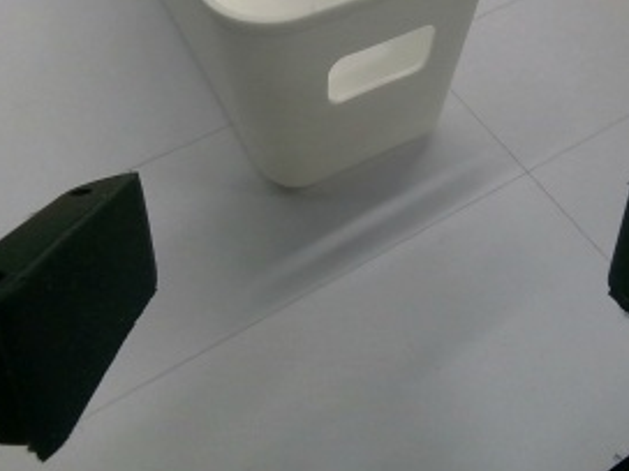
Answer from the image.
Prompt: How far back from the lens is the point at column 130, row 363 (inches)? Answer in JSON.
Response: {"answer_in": 7.4}

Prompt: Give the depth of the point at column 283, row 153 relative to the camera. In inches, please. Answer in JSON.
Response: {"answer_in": 7.6}

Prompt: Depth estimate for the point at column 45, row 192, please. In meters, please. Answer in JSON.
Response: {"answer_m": 0.226}

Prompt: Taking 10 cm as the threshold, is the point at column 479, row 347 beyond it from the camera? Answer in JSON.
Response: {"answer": true}

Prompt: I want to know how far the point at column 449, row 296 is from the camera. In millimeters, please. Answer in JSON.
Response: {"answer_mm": 193}

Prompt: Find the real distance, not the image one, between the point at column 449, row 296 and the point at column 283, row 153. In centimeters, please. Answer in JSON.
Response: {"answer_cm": 8.5}

